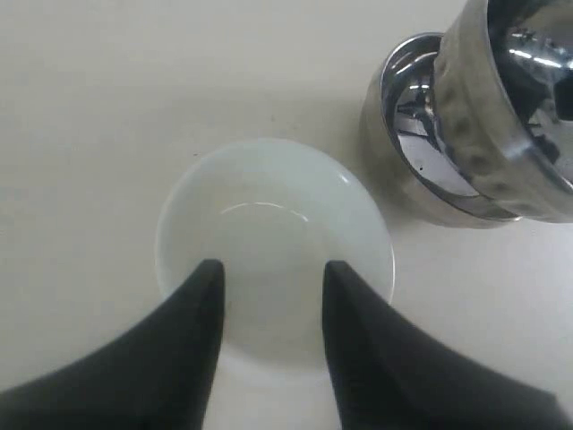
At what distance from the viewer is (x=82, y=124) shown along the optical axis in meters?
0.278

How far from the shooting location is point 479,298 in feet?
1.024

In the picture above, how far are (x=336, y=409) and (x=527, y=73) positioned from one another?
20.7 centimetres

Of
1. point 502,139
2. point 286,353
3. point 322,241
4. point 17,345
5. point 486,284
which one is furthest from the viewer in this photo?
point 486,284

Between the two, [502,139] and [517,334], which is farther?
[517,334]

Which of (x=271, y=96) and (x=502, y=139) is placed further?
(x=271, y=96)

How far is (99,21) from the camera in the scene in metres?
0.313

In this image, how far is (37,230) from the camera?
24.6 centimetres

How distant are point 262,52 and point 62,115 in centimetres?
15.2

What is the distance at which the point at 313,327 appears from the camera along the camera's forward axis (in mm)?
266

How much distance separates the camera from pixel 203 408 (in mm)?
97

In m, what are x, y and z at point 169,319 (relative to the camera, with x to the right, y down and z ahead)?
(-0.022, 0.023, 0.083)

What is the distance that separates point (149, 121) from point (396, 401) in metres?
0.265

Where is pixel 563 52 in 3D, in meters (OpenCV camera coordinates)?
(0.136, -0.070, 0.217)

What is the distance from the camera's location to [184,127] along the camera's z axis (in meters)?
0.299

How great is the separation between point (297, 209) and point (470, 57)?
137mm

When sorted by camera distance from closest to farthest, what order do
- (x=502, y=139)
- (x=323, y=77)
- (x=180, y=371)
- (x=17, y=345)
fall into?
(x=180, y=371), (x=502, y=139), (x=17, y=345), (x=323, y=77)

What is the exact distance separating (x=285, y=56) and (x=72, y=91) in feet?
0.516

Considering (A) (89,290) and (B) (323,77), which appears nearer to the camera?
(A) (89,290)

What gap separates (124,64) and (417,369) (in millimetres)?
295

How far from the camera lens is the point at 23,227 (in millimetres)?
245

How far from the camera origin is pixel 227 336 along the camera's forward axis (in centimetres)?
24.9

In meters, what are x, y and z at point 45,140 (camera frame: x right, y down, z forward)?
(-0.144, -0.033, 0.267)
